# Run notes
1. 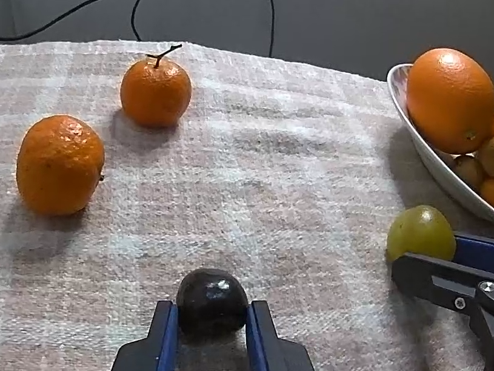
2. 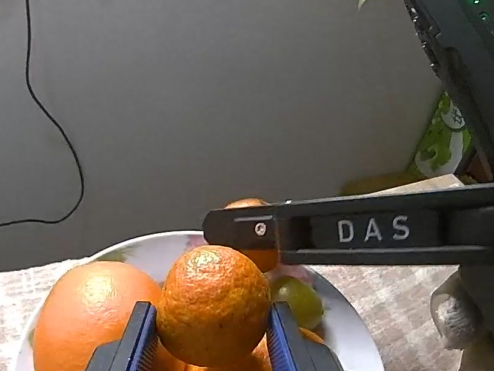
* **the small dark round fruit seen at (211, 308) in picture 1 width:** 0.02 meters
